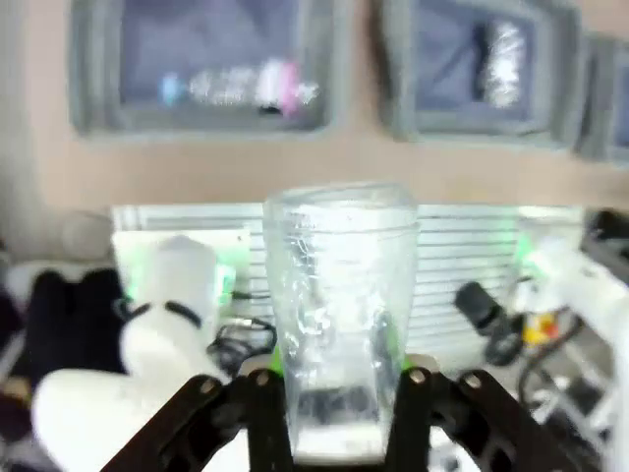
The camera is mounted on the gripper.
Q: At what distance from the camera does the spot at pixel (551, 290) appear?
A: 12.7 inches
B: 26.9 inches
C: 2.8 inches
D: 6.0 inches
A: B
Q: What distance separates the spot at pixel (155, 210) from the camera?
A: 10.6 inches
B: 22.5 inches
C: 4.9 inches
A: B
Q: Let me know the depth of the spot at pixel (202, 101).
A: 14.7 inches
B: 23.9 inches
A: A
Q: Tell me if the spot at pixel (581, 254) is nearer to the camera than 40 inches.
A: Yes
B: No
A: A
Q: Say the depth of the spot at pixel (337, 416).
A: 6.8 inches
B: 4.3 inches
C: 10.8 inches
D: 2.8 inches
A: B
